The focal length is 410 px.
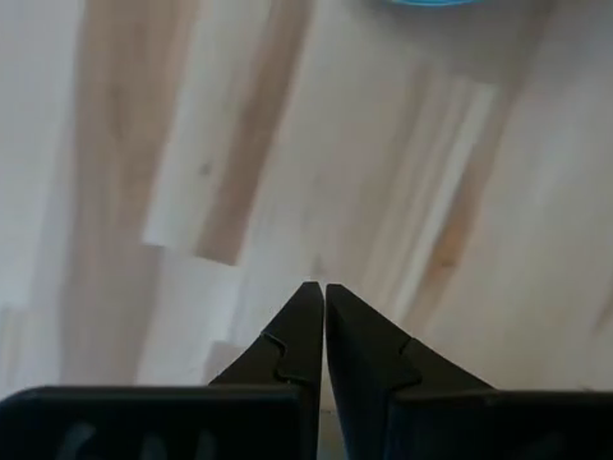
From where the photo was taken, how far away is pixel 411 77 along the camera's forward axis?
181mm

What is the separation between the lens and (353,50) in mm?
176

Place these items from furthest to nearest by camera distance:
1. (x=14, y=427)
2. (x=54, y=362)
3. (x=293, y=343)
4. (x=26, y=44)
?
(x=54, y=362) → (x=26, y=44) → (x=293, y=343) → (x=14, y=427)

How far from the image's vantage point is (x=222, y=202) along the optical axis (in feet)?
0.610

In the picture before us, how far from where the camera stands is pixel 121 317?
195 mm

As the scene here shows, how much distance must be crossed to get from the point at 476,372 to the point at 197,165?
7.06 inches

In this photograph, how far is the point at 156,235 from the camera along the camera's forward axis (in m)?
0.186

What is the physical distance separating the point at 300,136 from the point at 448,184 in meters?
0.073

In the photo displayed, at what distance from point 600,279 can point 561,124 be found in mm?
85

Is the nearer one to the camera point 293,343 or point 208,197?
point 293,343

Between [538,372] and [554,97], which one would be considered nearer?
[554,97]

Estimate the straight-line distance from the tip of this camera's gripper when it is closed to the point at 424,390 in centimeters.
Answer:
5.3

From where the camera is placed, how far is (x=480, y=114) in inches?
7.41

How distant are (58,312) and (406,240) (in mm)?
169

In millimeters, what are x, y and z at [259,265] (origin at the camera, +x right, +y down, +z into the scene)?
(-22, 17, 195)

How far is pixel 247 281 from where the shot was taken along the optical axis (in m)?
0.197

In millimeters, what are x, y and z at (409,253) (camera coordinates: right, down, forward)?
(49, 11, 202)

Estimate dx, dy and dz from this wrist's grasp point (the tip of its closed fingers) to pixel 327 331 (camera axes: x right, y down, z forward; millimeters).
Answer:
(-2, 3, -17)

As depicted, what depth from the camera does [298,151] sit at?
0.603 ft

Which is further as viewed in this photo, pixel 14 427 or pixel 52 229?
pixel 52 229

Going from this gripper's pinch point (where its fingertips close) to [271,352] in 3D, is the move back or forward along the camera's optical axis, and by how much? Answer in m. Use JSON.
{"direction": "back", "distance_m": 0.042}

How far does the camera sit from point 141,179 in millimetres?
180

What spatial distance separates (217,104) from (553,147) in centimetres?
15.5

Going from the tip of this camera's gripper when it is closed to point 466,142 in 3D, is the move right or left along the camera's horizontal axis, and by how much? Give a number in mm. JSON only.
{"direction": "right", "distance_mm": 66}

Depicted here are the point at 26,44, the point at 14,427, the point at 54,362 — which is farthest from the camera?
the point at 54,362

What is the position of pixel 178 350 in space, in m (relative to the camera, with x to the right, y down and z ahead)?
(-0.064, 0.060, 0.202)
